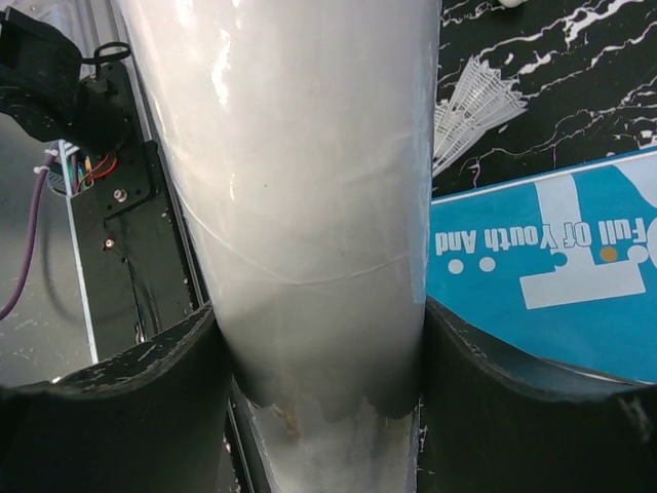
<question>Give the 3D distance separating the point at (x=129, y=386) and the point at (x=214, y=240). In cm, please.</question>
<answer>About 3.6 centimetres.</answer>
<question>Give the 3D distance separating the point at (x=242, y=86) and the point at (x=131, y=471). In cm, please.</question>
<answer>About 7.0 centimetres.</answer>
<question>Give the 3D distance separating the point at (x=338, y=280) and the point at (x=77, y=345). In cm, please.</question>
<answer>About 44.3 centimetres.</answer>
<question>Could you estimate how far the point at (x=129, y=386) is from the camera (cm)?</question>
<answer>Looks like 6.7 centimetres.</answer>
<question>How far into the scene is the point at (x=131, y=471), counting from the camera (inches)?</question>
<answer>Depth: 2.7 inches.</answer>
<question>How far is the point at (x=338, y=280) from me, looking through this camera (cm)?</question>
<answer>The camera is 9.1 centimetres from the point at (x=338, y=280).</answer>
